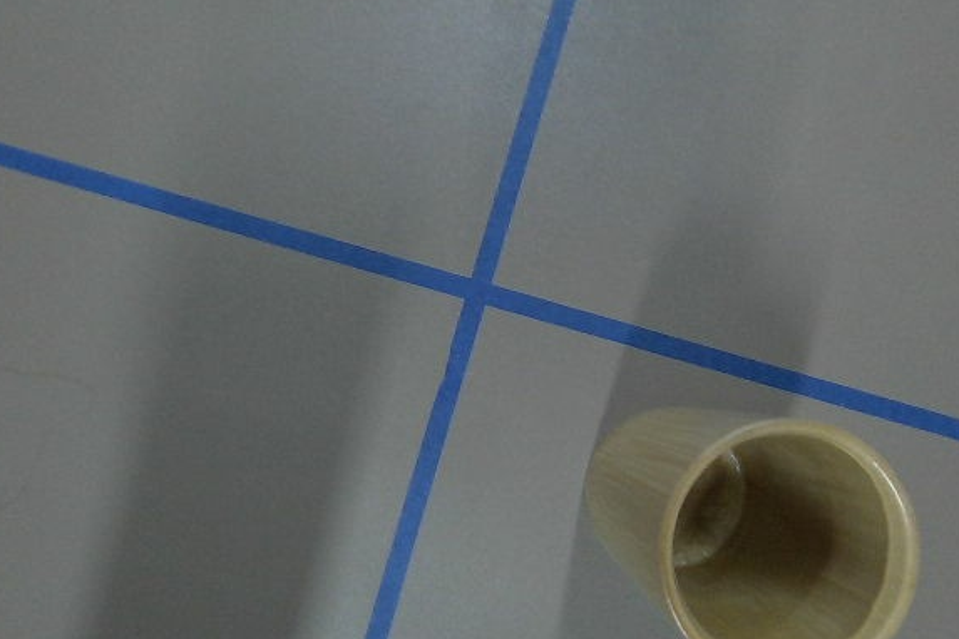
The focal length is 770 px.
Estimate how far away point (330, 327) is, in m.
0.354
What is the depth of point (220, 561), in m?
0.349
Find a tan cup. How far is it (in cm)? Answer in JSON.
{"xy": [767, 531], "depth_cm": 33.1}
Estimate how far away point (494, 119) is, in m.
0.360
